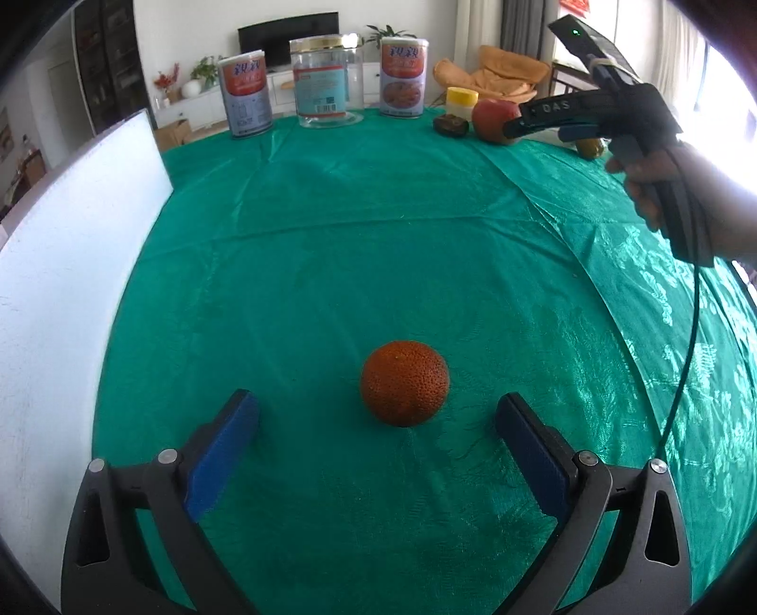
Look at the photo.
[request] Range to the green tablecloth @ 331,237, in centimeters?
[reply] Around 17.5cm
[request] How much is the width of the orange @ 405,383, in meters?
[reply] Around 0.031m
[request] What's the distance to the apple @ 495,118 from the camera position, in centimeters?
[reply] Around 25.9cm
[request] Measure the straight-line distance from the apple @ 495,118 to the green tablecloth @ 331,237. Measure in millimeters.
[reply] Around 254mm
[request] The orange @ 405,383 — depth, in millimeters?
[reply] Around 93mm
